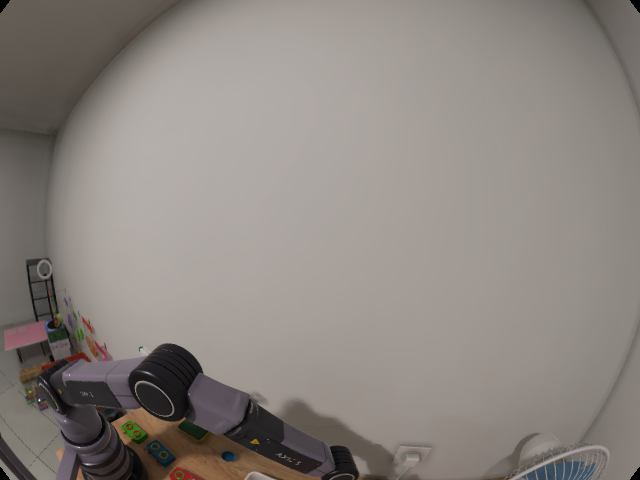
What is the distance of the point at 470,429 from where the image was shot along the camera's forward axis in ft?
1.111

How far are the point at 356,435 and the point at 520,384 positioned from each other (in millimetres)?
395

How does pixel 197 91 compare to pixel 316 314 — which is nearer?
pixel 316 314

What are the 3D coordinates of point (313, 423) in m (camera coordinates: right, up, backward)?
(-0.016, -0.450, -0.458)

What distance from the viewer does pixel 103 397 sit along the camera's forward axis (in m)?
0.177

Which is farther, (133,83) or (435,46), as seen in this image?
(133,83)

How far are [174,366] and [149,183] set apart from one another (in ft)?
2.051

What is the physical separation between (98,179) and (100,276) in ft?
1.561

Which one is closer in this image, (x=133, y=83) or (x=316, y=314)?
(x=316, y=314)

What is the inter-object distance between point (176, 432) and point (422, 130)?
105.3 cm

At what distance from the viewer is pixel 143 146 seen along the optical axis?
0.611 meters

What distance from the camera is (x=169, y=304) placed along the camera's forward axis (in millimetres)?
585

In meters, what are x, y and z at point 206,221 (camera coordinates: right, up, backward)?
(-0.269, 0.044, -0.515)

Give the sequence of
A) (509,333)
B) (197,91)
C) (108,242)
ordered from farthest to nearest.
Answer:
(108,242)
(197,91)
(509,333)

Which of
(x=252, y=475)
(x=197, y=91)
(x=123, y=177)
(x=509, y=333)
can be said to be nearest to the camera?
(x=509, y=333)

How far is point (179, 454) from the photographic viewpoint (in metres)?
0.401

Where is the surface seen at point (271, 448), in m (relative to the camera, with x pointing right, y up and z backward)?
(-0.060, -0.258, -0.207)

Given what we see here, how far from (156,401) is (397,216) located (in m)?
0.436

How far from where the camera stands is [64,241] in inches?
43.97

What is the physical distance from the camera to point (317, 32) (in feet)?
1.328

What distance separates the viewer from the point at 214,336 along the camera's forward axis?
531 millimetres

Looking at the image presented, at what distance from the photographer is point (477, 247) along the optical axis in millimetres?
341

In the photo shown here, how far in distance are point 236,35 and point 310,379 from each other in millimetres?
929
